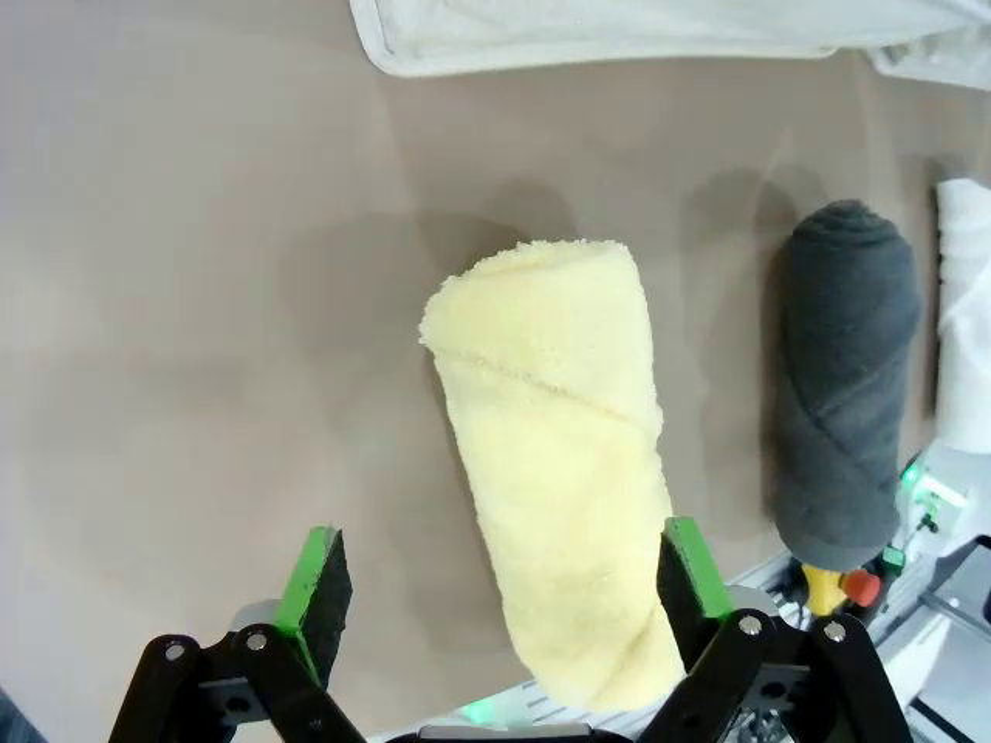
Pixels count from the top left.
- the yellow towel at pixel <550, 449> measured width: 7.2 cm
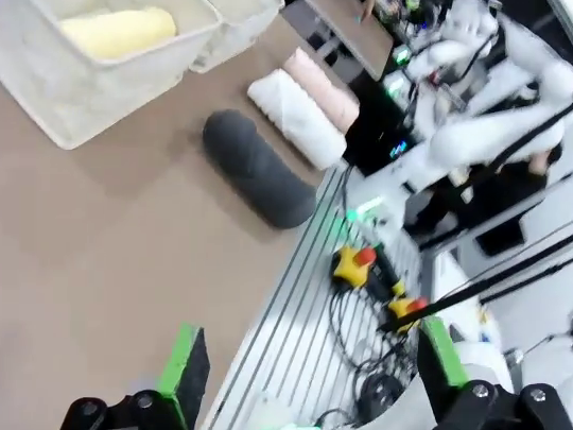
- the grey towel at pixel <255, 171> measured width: 8.3 cm
